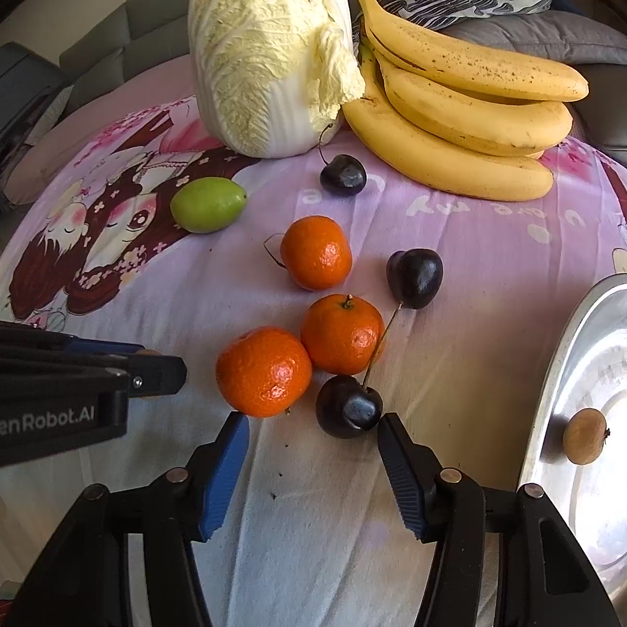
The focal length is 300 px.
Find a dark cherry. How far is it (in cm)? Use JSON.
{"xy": [348, 410], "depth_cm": 10.8}
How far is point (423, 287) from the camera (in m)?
0.124
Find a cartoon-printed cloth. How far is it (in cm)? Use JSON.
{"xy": [314, 545], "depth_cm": 10.4}
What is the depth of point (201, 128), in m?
0.241
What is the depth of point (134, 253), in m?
0.186
